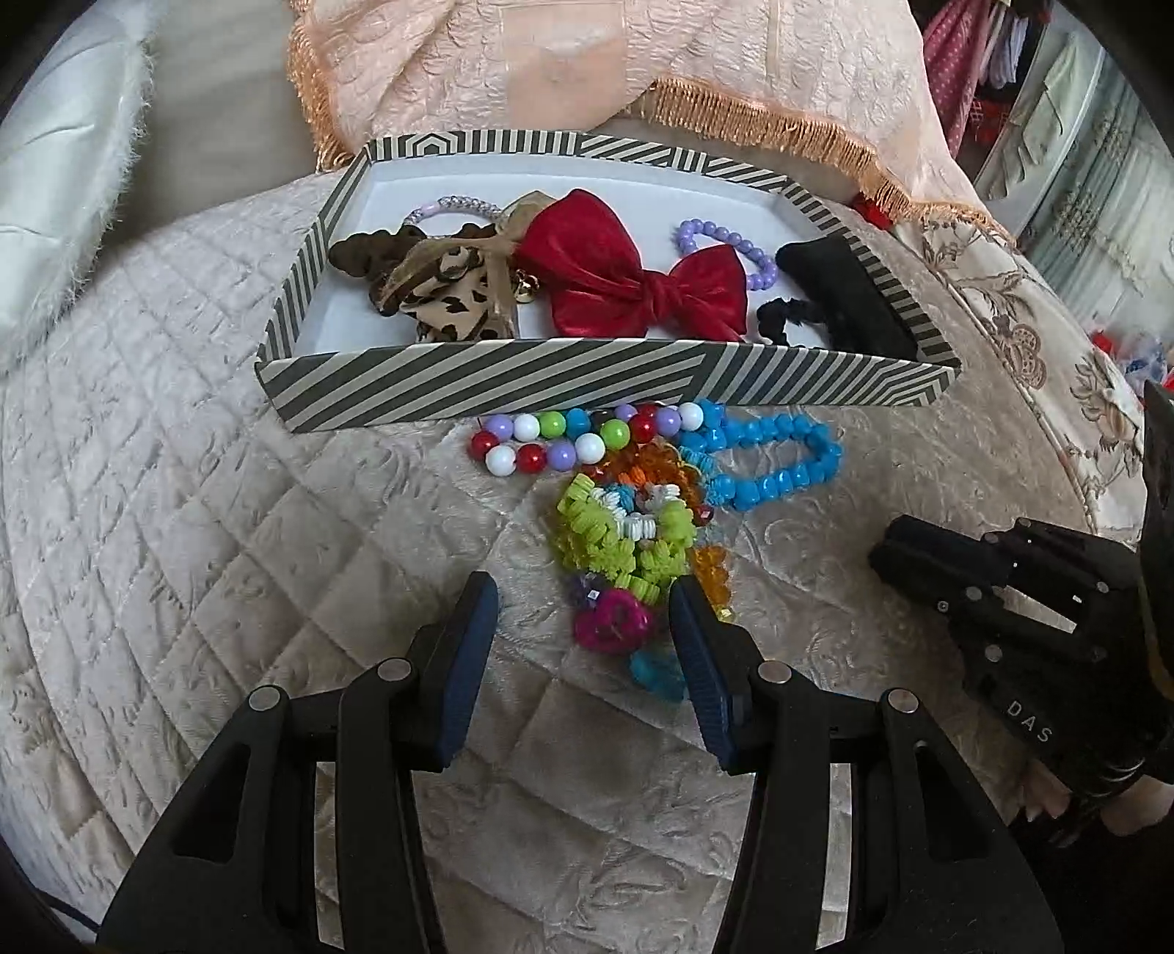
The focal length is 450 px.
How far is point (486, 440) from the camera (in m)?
0.143
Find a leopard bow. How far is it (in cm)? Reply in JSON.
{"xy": [439, 287], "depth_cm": 13.5}
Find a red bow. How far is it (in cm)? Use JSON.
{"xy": [630, 275], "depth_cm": 17.4}
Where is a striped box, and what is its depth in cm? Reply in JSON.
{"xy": [602, 380], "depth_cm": 14.8}
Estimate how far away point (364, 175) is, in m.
0.213
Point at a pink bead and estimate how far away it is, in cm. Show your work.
Location: (613, 624)
Endpoints: (589, 606), (638, 648)
Span in pixels = √((638 − 589)² + (648 − 606)²) = 65 px
Actual span ≈ 1.7 cm
Depth = focal length × actual span / span in pixels = 450 × 1.7 / 65 = 11.8 cm
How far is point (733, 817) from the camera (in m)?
0.095
